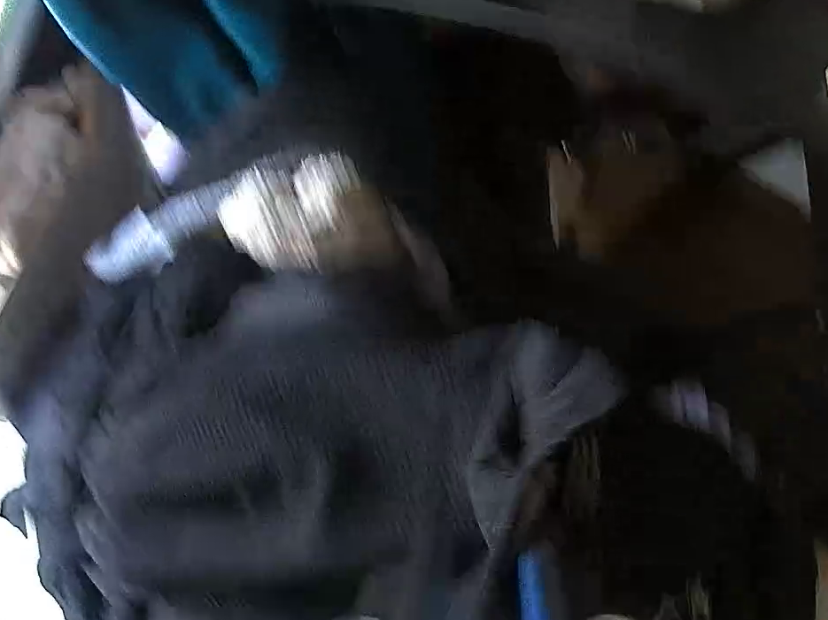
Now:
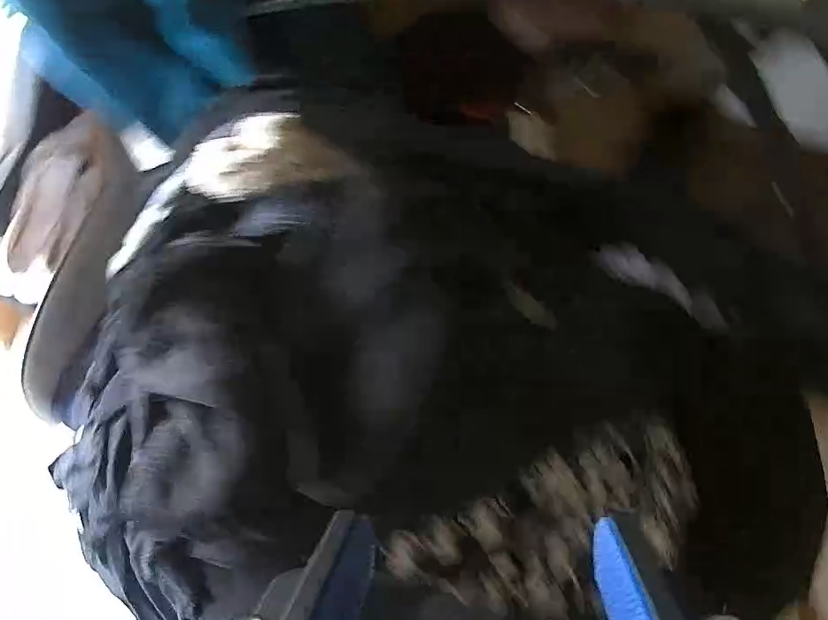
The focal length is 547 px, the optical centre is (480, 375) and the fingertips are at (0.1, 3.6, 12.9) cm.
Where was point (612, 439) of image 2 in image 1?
[670, 610]
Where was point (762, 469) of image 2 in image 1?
[770, 619]
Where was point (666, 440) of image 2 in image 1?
[704, 603]
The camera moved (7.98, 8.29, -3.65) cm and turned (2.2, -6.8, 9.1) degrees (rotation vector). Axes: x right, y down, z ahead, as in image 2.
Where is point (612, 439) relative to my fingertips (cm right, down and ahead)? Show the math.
Match in image 1: (670, 610)
Lens distortion: too large to triangulate
Depth by eye ≈ 27.7 cm
Right of the camera ≈ 6.9 cm
Down from the camera ≈ 3.3 cm
From the fingertips = (right, down, depth) - fingertips = (6.9, 3.3, 27.7) - (0.1, 3.6, 12.9) = (6.8, -0.3, 14.8) cm
Between the fingers? no
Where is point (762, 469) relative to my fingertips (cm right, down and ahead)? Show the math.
Match in image 1: (770, 619)
Lens distortion: too large to triangulate
Depth by eye ≈ 31.8 cm
Right of the camera ≈ 18.3 cm
Down from the camera ≈ 6.1 cm
From the fingertips = (right, down, depth) - fingertips = (18.3, 6.1, 31.8) - (0.1, 3.6, 12.9) = (18.2, 2.5, 18.9) cm
Between the fingers? no
